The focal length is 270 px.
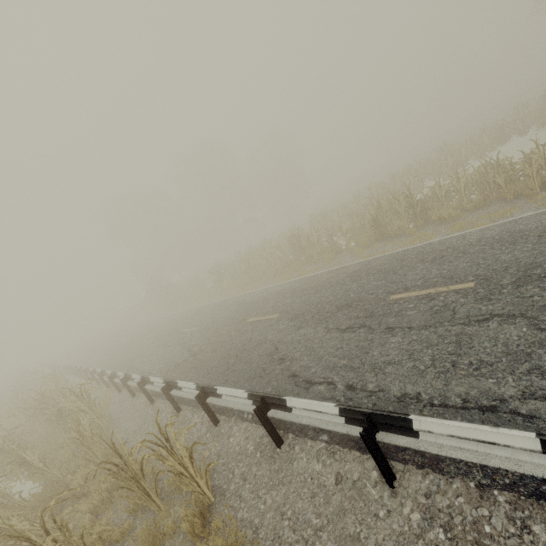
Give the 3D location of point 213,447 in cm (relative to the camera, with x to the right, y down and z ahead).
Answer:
(-122, 358, 561)

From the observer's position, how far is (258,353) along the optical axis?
7.88m

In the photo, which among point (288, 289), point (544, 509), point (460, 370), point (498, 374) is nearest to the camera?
point (544, 509)

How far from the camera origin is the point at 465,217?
9.91m

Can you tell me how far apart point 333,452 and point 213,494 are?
2206 mm

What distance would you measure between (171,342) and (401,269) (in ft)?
37.7

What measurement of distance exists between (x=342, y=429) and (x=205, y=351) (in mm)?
7131

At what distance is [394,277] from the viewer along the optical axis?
775 centimetres

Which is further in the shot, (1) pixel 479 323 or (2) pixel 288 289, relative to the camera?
(2) pixel 288 289

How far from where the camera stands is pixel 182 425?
6.95 meters

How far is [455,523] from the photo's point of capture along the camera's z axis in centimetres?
273

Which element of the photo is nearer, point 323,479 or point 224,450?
point 323,479

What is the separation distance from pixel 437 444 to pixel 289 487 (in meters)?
2.15

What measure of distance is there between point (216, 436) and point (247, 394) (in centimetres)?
166

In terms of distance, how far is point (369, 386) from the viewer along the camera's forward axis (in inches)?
184

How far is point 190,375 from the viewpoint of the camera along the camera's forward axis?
9.05 meters

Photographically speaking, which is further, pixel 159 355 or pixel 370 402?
pixel 159 355

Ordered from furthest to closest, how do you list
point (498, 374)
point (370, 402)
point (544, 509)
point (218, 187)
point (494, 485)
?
point (218, 187)
point (370, 402)
point (498, 374)
point (494, 485)
point (544, 509)

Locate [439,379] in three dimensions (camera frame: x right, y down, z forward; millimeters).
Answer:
(2489, 1585, 4074)

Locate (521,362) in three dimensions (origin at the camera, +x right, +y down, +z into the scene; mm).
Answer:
(3327, 1193, 3652)

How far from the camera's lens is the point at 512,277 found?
518cm

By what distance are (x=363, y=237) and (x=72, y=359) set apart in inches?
1298
